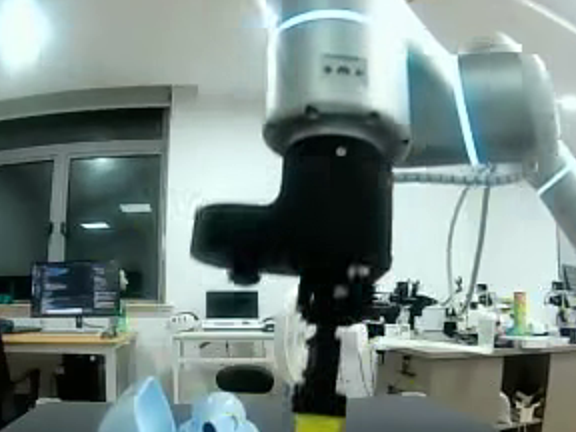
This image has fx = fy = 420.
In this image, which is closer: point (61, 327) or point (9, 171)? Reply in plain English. Pretty sure it's point (61, 327).
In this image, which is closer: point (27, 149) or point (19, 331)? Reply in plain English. Pretty sure it's point (19, 331).
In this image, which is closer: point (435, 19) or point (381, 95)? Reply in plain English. Pretty sure it's point (381, 95).
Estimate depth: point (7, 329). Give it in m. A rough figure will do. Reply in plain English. It's roughly 1.8 metres from the lens.
